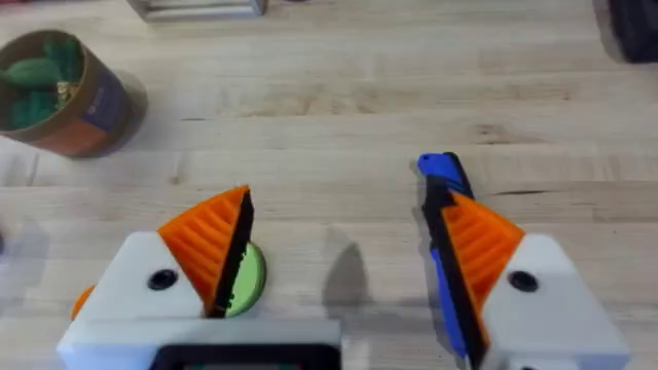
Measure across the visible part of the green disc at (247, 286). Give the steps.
True size ≈ 6.6 cm
Edges: (239, 313), (259, 252)
Apparent size = sqrt((259 - 239)^2 + (313 - 252)^2) = 64 px
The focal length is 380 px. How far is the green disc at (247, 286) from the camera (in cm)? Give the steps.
Distance from the camera = focal length * true size / apparent size = 380 * 6.6 / 64 = 39.2 cm
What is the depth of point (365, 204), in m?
0.425
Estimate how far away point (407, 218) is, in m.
0.414
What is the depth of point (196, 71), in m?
0.515
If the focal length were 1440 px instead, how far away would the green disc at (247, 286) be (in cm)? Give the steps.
Distance from the camera = focal length * true size / apparent size = 1440 * 6.6 / 64 = 148.5 cm
